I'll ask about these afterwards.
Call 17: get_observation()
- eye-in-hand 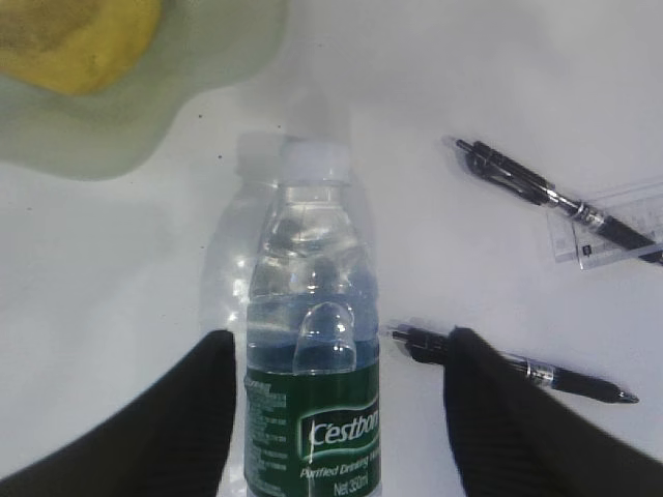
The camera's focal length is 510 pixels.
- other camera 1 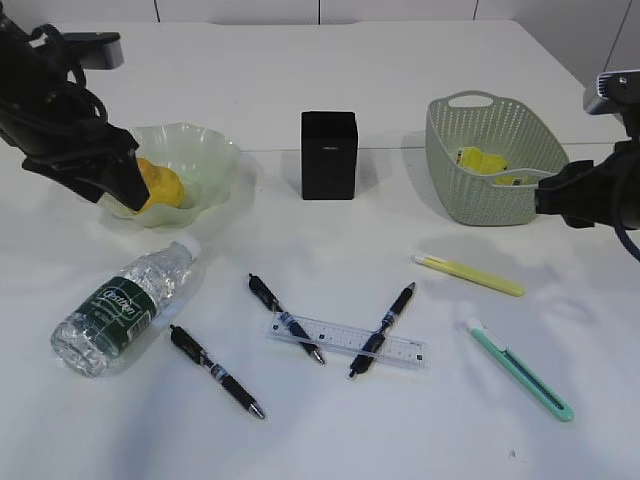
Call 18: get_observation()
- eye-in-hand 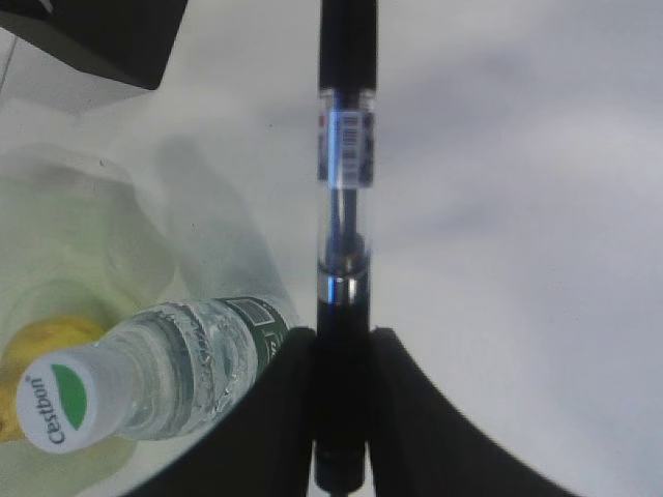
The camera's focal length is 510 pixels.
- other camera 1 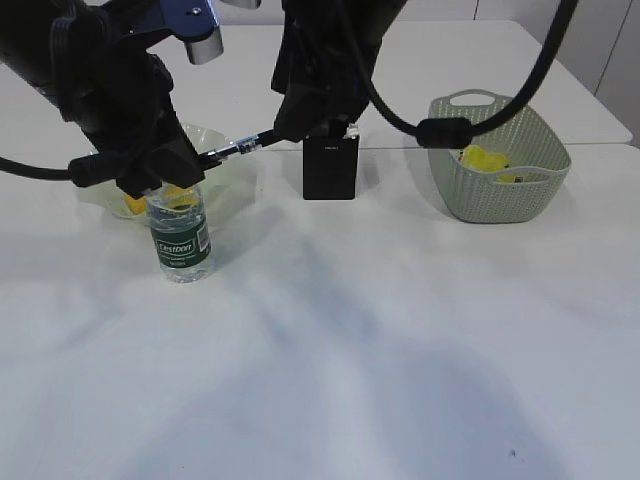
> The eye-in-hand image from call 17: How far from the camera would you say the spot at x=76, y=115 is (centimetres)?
Around 23.9 centimetres.
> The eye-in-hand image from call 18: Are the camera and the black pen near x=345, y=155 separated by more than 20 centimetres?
no
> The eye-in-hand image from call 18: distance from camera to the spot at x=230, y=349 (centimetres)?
22.7 centimetres from the camera.
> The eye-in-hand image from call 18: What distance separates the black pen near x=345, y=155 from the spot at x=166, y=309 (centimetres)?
approx 15.1 centimetres
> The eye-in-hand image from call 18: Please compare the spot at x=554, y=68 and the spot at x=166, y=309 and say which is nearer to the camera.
The spot at x=166, y=309 is in front.
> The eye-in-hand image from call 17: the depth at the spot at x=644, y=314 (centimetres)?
28.9 centimetres, roughly.
